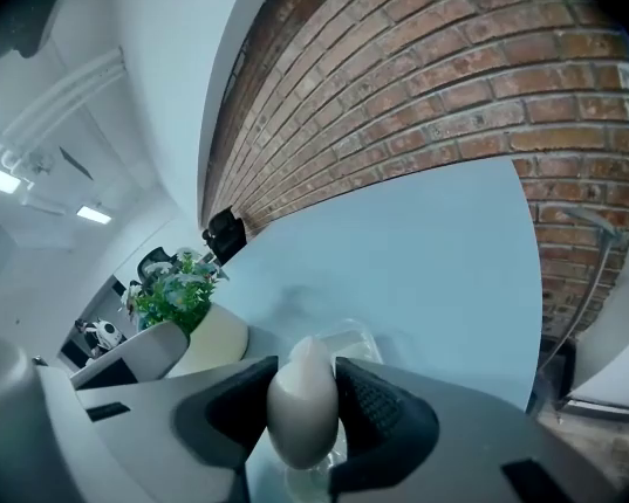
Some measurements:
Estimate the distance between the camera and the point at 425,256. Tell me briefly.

That's 7.9 inches.

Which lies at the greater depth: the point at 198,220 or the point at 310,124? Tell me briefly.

My answer is the point at 198,220.

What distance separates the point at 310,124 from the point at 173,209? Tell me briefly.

About 172.7 inches, straight-line.

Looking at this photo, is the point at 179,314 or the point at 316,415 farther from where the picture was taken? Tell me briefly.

The more distant is the point at 179,314.

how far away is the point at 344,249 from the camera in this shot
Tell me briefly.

Approximately 12.9 inches.

